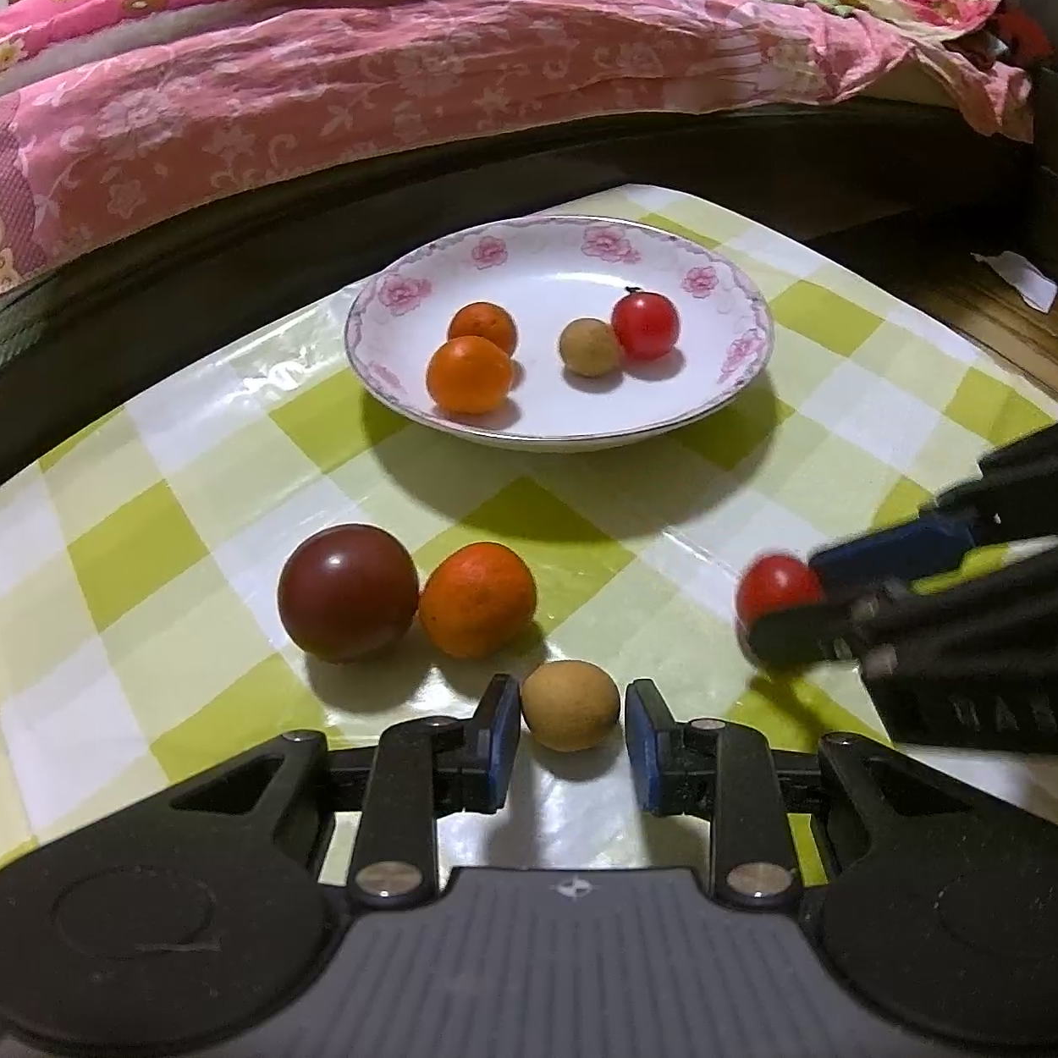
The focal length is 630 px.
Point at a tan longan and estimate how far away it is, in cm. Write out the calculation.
Position in the image: (570, 705)
Edge pixels: (571, 659), (571, 752)
Apparent size = 752 − 659 = 93 px
True size ≈ 2.4 cm
Depth = focal length × true size / apparent size = 630 × 2.4 / 93 = 16.3 cm
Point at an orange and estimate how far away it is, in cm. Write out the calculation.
Position in the image: (476, 599)
Edge pixels: (424, 631), (530, 569)
Apparent size = √((530 − 424)² + (631 − 569)²) = 123 px
True size ≈ 3.4 cm
Depth = focal length × true size / apparent size = 630 × 3.4 / 123 = 17.4 cm
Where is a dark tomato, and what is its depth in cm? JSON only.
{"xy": [347, 593], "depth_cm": 16.2}
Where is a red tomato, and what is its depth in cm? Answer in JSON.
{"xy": [646, 324], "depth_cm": 25.1}
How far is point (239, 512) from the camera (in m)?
0.219
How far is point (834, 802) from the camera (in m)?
0.085
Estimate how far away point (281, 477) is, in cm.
23.1
